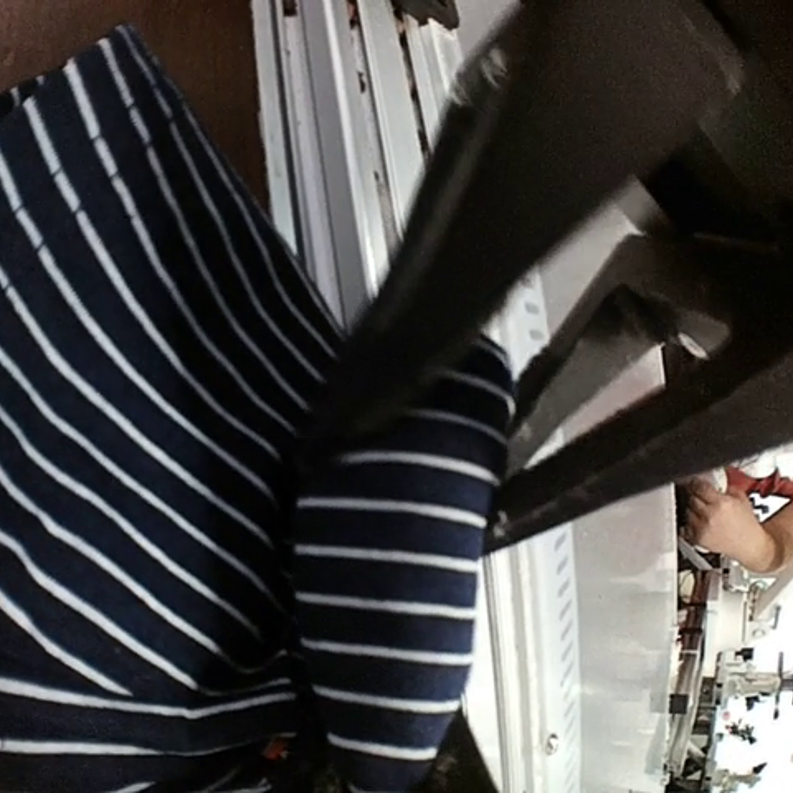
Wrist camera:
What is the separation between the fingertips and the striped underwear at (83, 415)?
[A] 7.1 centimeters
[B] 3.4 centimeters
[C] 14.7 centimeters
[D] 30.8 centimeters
A
